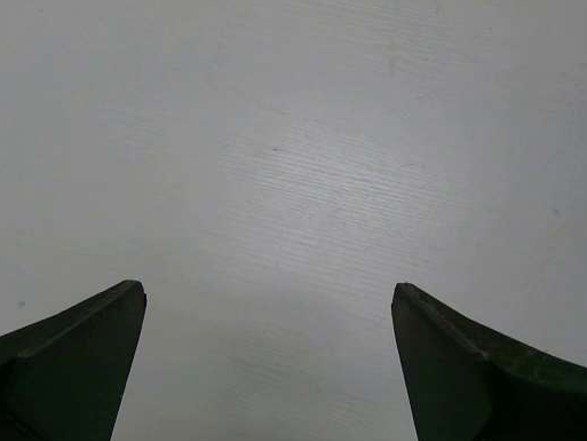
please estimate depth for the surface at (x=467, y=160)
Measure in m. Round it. 0.34 meters
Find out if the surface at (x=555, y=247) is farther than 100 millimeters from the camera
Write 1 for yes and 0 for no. 1
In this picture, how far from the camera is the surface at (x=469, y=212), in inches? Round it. 13 inches
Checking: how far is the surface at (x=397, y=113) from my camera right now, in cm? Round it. 34 centimeters
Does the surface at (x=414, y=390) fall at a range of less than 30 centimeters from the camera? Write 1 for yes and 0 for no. 1
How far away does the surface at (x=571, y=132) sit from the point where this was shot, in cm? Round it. 34 centimeters
